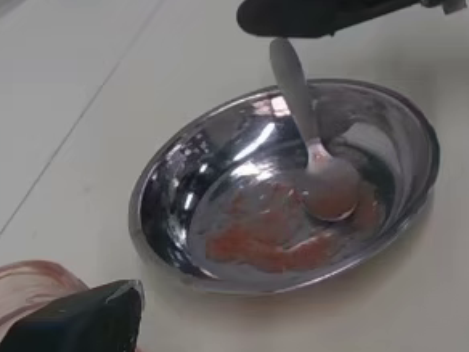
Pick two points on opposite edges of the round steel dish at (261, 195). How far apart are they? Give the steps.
Real size ≈ 13.3 cm
Opposite edges: (133, 242), (433, 133)
Size in pixels = √((433 − 133)² + (242 − 133)²) = 319 px
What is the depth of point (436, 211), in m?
0.268
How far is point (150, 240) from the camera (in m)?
0.269
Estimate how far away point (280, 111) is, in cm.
31.6
